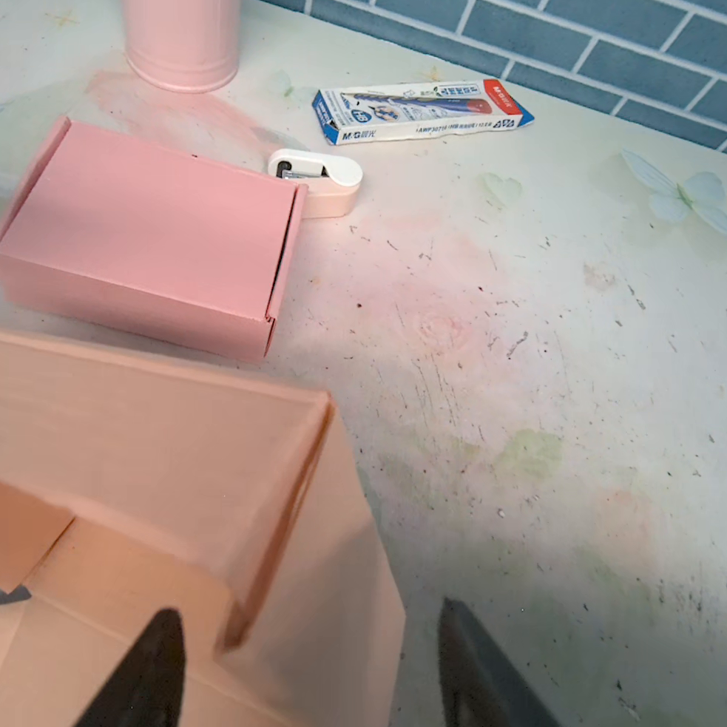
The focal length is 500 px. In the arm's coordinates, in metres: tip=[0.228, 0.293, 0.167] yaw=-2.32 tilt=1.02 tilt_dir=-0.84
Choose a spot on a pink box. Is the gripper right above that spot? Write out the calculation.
Pink box: at (142, 238)
Going straight down, the gripper lands at: (251, 656)
Error right in the image ≈ -0.070 m
Error up in the image ≈ 0.186 m
Image right, in the arm's axes = (cos(yaw), sin(yaw)) = (cos(-2.32), sin(-2.32)) = (-0.681, -0.732)
Image up, in the arm's axes = (-sin(yaw), cos(yaw)) = (0.732, -0.681)
Move = error right × image right + error up × image up = -0.070 × (-0.681, -0.732) + 0.186 × (0.732, -0.681) = (0.184, -0.075) m
Target = tip + move = (0.228, 0.293) + (0.184, -0.075) = (0.412, 0.218) m
Distance to move = √(0.184² + (-0.075)²) = 0.199 m
Lined up (within 0.02 m)? 0.199 ≥ 0.02, so no
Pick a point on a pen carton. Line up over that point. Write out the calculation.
Pen carton: at (408, 109)
Going straight down, the gripper lands at: (251, 656)
Error right in the image ≈ 0.117 m
Error up in the image ≈ 0.376 m
Image right, in the arm's axes = (cos(yaw), sin(yaw)) = (cos(-2.32), sin(-2.32)) = (-0.681, -0.732)
Image up, in the arm's axes = (-sin(yaw), cos(yaw)) = (0.732, -0.681)
Move = error right × image right + error up × image up = 0.117 × (-0.681, -0.732) + 0.376 × (0.732, -0.681) = (0.196, -0.342) m
Target = tip + move = (0.228, 0.293) + (0.196, -0.342) = (0.424, -0.049) m
Distance to move = √(0.196² + (-0.342)²) = 0.394 m
Lined up already (within 0.02 m)? 0.394 ≥ 0.02, so no
